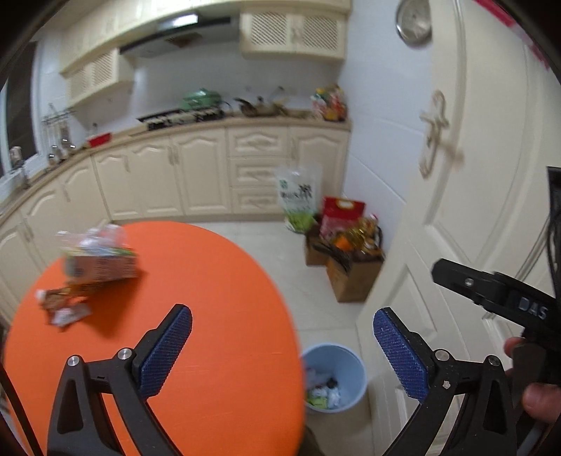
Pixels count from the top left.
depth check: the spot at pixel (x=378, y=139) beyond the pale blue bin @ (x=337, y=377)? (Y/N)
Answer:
Y
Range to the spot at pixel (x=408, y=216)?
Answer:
63.9 centimeters
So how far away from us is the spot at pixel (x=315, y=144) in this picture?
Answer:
145.9 centimeters
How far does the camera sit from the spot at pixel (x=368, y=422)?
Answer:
62.1 centimeters
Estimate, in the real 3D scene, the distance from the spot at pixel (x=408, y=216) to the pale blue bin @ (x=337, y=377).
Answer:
68.1 centimeters
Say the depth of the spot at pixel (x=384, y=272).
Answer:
80.9 centimeters
